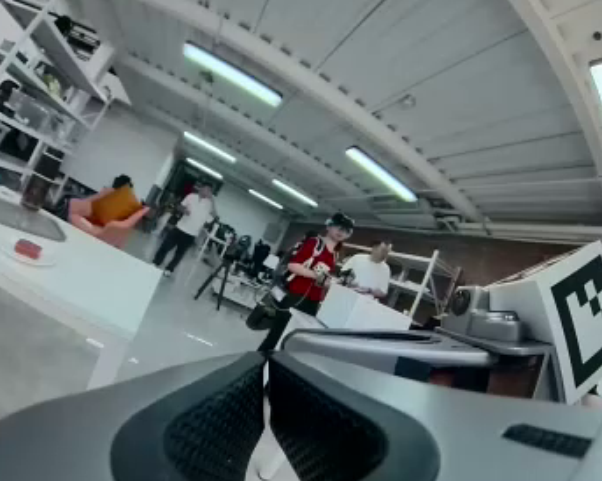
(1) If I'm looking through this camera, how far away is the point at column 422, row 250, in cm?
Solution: I'd estimate 438 cm.
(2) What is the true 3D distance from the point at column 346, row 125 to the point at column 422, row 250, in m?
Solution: Close to 2.49 m.
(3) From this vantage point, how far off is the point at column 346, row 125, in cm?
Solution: Looks like 317 cm.
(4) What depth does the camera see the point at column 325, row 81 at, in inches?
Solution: Its depth is about 99 in.
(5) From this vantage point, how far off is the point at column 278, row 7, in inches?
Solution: Maybe 71 in.
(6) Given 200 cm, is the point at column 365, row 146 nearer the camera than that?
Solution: no
